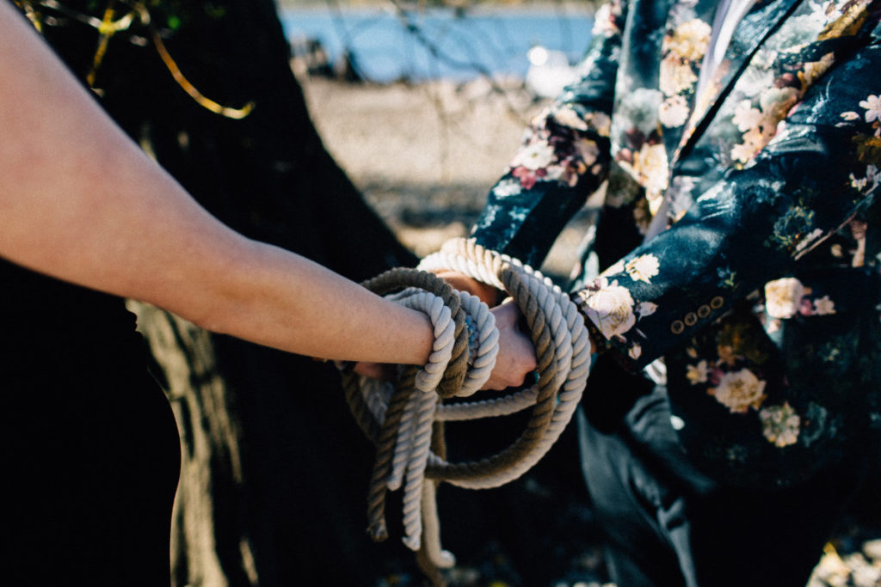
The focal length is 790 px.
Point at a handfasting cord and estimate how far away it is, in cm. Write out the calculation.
Location: (462, 376)
Opposite edges: (379, 540), (522, 265)
Apparent span = √((522 − 379)² + (540 − 265)²) = 310 px
Real span ≈ 25.0 cm
Distance from the camera = focal length × real span ÷ apparent span = 790 × 25.0 ÷ 310 = 63.7 cm
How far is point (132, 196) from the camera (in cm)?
50.8
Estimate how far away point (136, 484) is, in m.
0.570
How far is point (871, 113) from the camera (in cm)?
60.7
